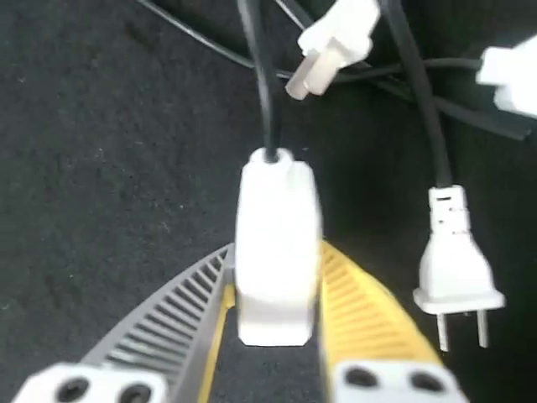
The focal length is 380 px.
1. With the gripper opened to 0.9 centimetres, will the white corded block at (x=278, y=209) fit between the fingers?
no
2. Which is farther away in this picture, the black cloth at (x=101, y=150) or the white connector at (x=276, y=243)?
black cloth
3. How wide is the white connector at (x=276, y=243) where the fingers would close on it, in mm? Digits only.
22
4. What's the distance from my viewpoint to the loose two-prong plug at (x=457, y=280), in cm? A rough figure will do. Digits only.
12
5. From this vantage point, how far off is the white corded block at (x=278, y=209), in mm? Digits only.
99
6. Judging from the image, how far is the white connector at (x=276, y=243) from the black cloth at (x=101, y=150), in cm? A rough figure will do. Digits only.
8
